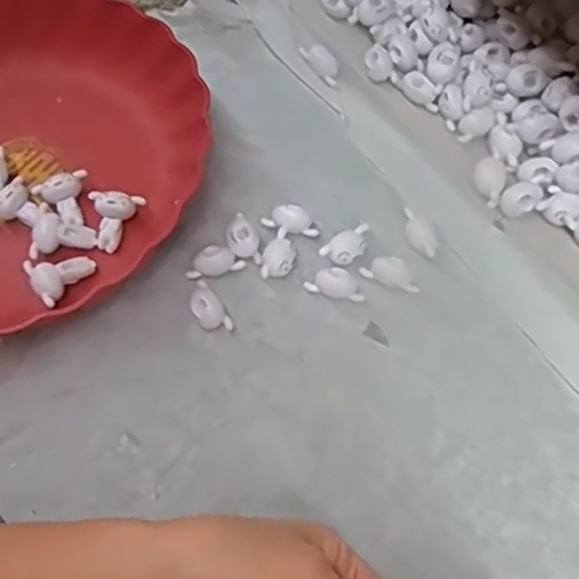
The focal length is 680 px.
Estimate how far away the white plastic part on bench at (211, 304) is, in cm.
38.6
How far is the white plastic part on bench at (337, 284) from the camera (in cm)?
39.3
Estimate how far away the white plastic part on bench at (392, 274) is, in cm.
39.3
